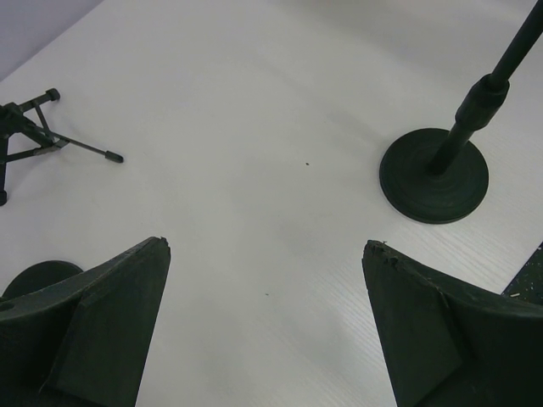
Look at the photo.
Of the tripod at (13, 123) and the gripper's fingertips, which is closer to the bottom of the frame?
the gripper's fingertips
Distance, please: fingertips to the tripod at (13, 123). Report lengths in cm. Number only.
38.8
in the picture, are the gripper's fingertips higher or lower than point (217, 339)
higher
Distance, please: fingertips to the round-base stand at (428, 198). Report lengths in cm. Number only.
25.7
